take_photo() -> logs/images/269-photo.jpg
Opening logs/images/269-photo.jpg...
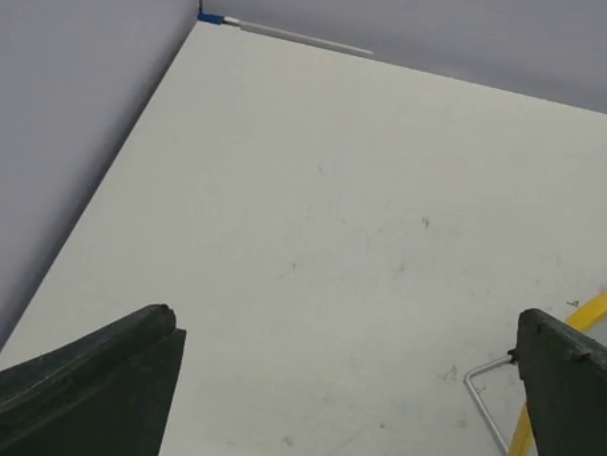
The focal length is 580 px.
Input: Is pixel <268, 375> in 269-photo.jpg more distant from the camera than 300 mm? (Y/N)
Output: Y
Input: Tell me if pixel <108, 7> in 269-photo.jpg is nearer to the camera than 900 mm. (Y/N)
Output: Y
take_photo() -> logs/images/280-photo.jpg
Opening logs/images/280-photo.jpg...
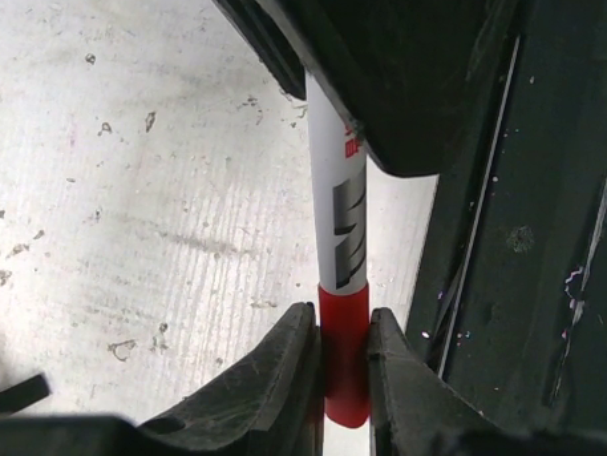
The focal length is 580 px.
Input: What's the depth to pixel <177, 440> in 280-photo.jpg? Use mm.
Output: roughly 68 mm
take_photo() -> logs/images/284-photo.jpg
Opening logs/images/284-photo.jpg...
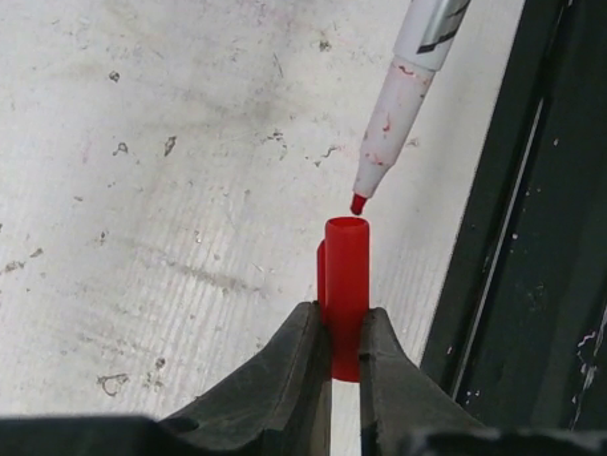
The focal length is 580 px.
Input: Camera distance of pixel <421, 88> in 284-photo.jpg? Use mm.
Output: roughly 109 mm
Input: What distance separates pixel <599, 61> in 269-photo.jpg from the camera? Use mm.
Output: roughly 621 mm
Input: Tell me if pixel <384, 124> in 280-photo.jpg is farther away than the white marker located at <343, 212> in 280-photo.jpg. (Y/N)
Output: N
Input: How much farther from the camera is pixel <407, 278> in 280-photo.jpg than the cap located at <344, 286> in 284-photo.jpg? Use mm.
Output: 171 mm
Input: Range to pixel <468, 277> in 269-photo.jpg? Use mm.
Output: roughly 509 mm
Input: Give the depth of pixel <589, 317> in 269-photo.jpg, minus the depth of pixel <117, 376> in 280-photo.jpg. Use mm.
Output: -143 mm
